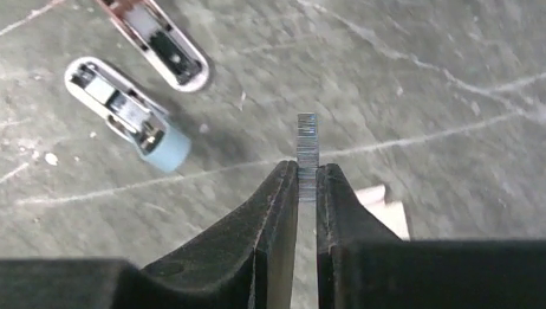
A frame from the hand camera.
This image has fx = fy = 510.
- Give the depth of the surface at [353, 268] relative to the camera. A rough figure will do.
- Around 3cm.
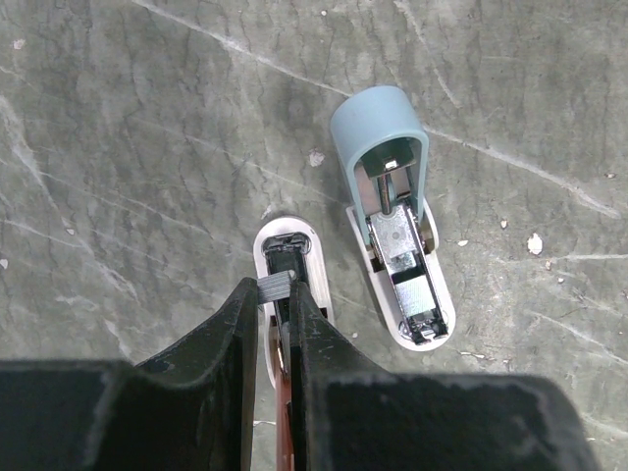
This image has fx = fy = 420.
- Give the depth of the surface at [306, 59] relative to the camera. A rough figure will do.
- Around 17cm.
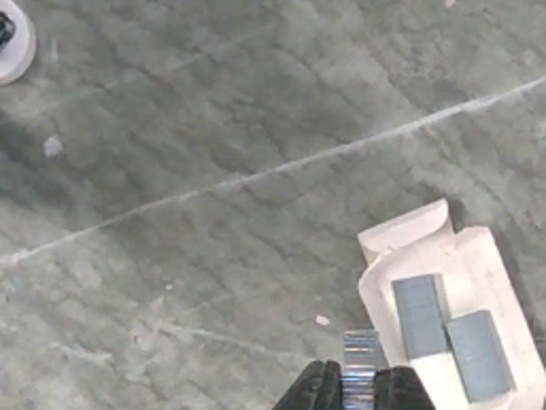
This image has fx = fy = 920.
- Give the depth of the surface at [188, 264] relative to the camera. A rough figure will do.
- Around 29cm.
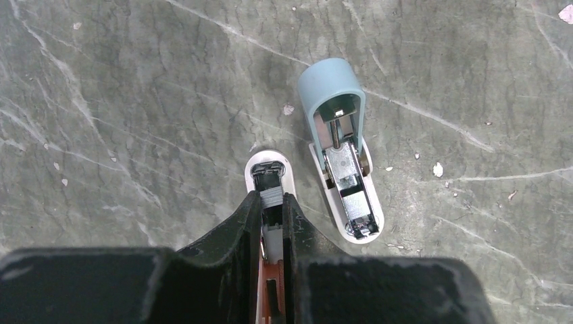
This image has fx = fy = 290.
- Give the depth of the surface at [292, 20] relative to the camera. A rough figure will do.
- Around 16cm.
